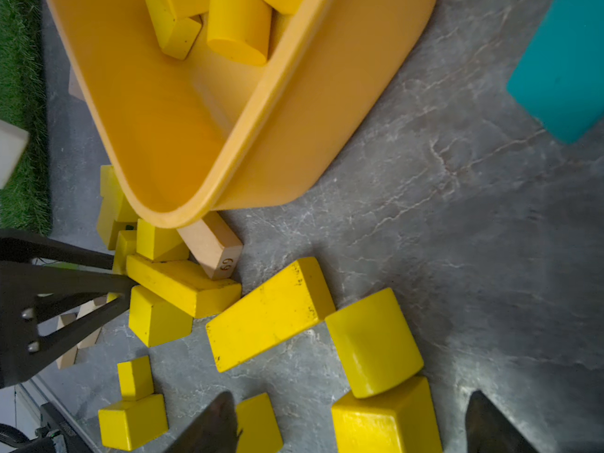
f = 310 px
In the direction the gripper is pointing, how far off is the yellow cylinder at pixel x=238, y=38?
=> 11.3 cm.
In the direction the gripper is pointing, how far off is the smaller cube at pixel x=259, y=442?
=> 4.3 cm.
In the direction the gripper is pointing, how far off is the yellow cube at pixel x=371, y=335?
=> 2.6 cm.
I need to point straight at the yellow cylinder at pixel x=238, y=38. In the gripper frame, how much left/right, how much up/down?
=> Left: 5.4 cm / up: 9.9 cm.
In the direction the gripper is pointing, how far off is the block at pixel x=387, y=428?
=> 0.6 cm.
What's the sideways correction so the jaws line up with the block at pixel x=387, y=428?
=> Right: 1.3 cm.
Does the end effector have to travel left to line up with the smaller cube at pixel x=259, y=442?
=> Yes.
